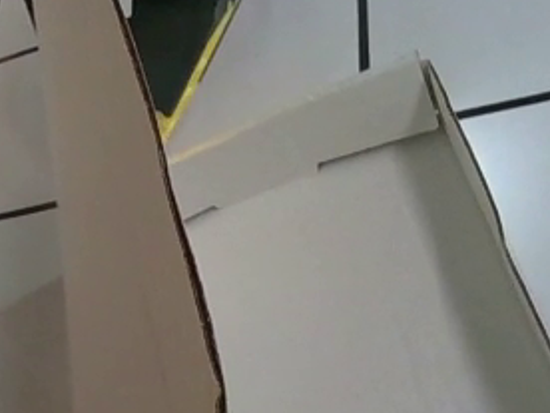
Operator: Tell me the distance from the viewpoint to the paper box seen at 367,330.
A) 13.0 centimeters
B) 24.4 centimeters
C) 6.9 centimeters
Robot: B)
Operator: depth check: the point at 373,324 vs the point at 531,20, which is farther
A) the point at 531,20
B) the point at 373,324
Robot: A)
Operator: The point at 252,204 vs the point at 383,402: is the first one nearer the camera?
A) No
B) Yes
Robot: A)
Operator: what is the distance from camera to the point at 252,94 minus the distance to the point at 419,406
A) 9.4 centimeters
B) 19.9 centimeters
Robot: A)
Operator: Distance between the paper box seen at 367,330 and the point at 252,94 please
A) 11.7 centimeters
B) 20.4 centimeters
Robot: A)
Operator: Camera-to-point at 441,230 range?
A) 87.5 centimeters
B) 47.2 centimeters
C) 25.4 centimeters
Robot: C)
